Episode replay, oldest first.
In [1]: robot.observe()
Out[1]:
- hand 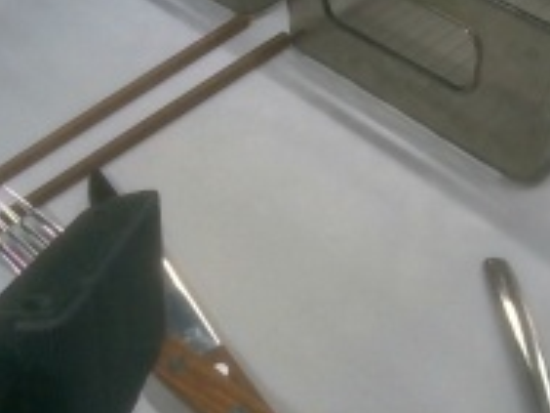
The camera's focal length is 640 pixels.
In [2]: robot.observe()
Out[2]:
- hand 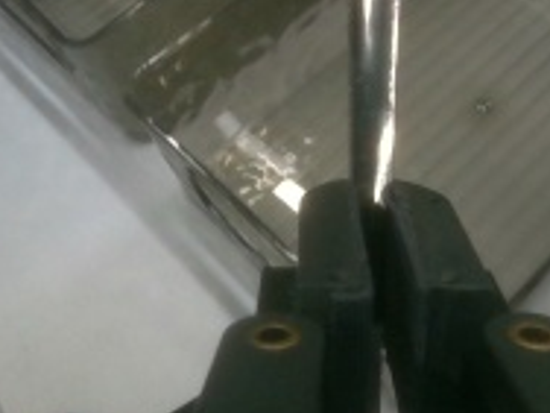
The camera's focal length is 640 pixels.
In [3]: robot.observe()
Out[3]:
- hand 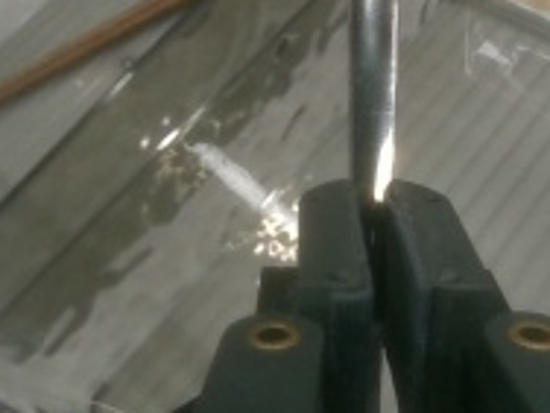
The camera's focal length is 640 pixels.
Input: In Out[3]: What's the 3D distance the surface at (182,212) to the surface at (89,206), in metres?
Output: 0.032
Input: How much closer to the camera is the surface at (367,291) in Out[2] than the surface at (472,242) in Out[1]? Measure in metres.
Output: 0.163
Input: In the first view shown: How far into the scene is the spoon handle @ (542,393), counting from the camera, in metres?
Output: 0.200
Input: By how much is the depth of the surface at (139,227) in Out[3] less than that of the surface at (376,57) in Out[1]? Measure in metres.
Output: 0.064
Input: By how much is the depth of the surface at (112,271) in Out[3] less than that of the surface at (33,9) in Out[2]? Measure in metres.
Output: 0.047
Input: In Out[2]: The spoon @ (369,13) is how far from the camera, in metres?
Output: 0.085
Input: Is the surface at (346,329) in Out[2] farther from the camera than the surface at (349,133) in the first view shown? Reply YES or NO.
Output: NO
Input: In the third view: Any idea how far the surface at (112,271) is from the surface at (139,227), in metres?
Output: 0.017
